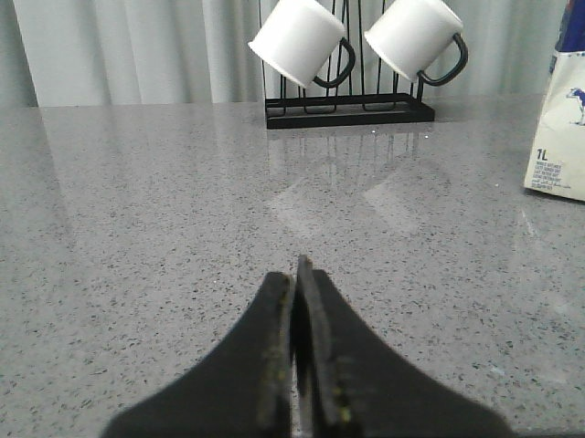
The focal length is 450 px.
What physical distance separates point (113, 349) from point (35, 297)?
0.077m

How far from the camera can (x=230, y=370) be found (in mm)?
70

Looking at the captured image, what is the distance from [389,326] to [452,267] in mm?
72

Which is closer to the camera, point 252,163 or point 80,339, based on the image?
point 80,339

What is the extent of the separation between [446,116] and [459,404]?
2.004ft

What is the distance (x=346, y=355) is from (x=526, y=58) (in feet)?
2.779

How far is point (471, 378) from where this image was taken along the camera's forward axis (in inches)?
7.84

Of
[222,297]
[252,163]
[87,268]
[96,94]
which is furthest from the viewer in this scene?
[96,94]

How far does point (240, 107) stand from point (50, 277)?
48.4 centimetres

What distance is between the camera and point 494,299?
0.818 feet

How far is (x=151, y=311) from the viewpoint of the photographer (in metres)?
0.249

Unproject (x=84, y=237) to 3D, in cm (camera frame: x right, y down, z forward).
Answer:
(-15.3, 2.9, 33.1)

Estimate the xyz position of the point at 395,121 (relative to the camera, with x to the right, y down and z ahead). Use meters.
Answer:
(0.136, -0.103, 0.598)

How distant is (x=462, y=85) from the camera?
78.6cm

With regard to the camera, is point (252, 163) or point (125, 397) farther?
point (252, 163)

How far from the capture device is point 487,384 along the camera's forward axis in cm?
19.6

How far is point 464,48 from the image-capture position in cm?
53.8

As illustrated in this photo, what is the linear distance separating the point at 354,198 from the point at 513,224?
121mm

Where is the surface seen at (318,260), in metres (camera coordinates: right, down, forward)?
(0.016, 0.040, 0.292)

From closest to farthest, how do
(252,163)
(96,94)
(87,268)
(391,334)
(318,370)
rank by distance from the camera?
(318,370), (391,334), (87,268), (252,163), (96,94)

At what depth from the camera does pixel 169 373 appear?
20.7cm

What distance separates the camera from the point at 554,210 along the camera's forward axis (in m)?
0.349

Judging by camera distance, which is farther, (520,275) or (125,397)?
(520,275)
